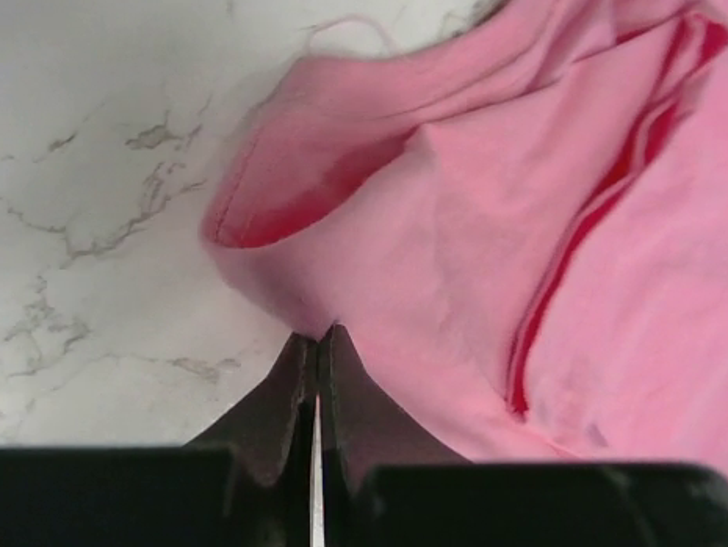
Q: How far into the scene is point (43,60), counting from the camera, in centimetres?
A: ~13.0 cm
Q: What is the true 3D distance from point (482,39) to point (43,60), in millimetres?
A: ~134 mm
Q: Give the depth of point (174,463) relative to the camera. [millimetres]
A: ~33 mm
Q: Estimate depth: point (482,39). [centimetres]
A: ~20.1 cm
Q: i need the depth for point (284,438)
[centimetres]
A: ~8.2 cm
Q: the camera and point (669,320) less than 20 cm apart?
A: No
